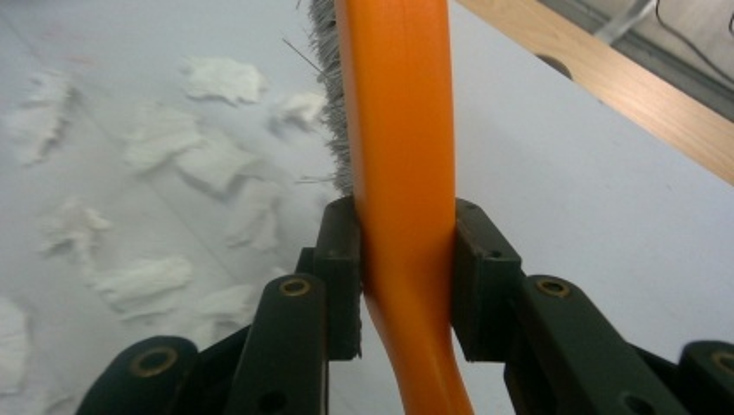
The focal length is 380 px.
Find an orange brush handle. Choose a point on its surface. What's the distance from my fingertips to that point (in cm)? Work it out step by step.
Where the fingertips would meet: pixel (395, 236), depth ~ 11.2 cm
Orange brush handle: pixel (393, 30), depth ~ 7.7 cm
Ahead = object depth - fingertip depth = 7.7 - 11.2 = -3.5 cm
Right of the fingertips ~ -0.3 cm
Down from the fingertips ~ -4.5 cm
Total distance = sqrt(ahead**2 + right**2 + down**2) = sqrt((-3.5)**2 + (-0.3)**2 + (-4.5)**2) = 5.7 cm
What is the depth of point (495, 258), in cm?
7.5
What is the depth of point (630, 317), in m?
0.225
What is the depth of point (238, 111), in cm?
26.1
